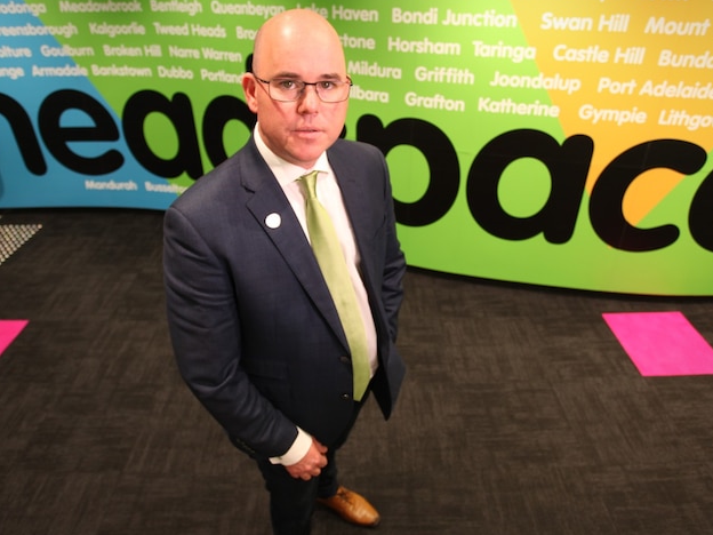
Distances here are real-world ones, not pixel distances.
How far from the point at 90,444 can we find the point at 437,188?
93.0 inches

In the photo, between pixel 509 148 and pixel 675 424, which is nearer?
pixel 675 424

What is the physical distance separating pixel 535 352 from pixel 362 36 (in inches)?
82.5

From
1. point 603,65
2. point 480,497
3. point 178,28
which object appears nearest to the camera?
point 480,497

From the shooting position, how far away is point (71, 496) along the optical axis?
2064 mm

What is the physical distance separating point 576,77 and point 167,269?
239 cm

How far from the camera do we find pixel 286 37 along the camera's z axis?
90 centimetres

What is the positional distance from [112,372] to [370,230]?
207cm

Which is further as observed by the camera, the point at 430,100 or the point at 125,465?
the point at 430,100

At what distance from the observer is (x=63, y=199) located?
4097 millimetres

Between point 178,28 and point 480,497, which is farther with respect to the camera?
point 178,28

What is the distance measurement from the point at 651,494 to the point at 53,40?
460cm

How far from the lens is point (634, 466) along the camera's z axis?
6.96 ft

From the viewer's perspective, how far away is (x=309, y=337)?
115 centimetres

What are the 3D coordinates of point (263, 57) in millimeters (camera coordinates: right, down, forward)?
(-189, -426, 919)

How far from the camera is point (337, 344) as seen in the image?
3.87 feet

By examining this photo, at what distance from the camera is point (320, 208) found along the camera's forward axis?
3.64 feet

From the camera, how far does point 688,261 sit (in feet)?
9.64

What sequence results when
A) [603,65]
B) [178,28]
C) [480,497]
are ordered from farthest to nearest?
[178,28]
[603,65]
[480,497]

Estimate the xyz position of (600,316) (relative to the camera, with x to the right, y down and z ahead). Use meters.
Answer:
(1.58, 0.31, 2.99)

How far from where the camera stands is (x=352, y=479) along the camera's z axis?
2101 mm

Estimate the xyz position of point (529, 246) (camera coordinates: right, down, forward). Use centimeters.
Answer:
(115, -14, 304)

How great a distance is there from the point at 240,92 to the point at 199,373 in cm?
265
